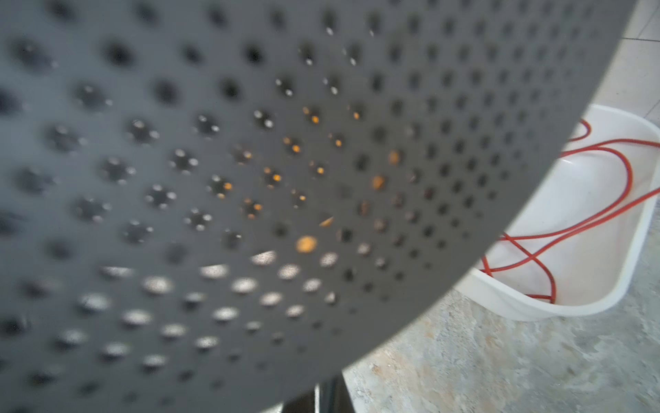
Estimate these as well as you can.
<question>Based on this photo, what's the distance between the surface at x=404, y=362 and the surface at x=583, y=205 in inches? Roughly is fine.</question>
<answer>About 10 inches apart.</answer>
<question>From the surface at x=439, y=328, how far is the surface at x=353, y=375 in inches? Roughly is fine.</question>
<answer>That's roughly 4 inches.</answer>
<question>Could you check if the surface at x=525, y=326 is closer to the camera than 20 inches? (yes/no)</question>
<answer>Yes.</answer>
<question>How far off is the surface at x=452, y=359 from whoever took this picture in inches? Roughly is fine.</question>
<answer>Roughly 8 inches.</answer>
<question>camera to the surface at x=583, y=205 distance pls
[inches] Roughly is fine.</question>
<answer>10 inches from the camera.</answer>
